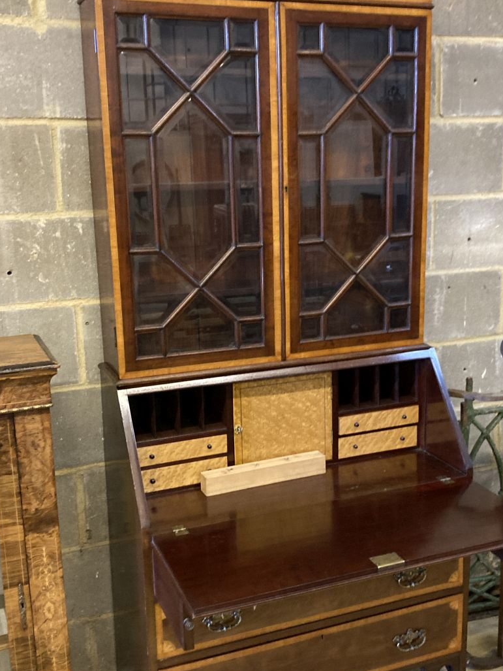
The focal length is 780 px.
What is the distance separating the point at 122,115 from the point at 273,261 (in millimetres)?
473

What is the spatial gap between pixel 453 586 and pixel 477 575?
1.87 feet

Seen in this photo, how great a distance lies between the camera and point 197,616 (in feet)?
4.89

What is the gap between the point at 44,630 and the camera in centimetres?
171

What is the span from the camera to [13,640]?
1699mm

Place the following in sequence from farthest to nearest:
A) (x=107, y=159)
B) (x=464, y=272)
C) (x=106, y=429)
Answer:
(x=464, y=272) → (x=106, y=429) → (x=107, y=159)

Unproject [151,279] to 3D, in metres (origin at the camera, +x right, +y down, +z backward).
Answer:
(-0.23, -0.13, -1.79)

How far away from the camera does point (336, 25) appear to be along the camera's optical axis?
183 centimetres

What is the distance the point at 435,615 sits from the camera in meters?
2.03

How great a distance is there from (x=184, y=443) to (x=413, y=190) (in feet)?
2.84

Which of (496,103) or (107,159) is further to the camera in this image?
(496,103)

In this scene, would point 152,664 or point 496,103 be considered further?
point 496,103

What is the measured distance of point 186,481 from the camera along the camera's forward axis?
199cm

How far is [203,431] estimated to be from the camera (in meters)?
1.97

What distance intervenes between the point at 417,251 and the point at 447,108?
560 millimetres

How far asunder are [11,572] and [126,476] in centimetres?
34

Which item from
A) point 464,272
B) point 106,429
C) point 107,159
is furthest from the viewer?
point 464,272

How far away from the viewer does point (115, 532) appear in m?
2.07

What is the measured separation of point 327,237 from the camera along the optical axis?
1.93 m

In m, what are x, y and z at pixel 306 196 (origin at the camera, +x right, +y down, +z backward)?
(0.13, -0.33, -1.89)

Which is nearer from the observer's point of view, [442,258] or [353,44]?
[353,44]

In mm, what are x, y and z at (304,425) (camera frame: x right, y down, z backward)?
(141, 238, -2077)

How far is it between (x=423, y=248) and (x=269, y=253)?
43 cm
